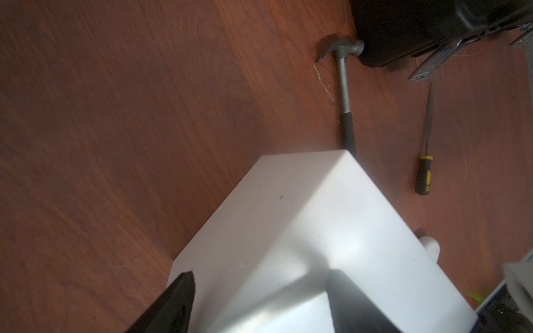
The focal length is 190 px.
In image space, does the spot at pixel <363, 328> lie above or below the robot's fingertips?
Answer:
below
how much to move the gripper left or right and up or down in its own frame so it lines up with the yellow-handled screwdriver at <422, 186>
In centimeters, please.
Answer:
right: 26.7cm, then down: 7.7cm
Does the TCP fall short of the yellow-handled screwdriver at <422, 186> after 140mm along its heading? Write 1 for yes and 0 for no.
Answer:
1
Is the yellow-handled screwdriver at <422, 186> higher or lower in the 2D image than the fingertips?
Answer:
higher
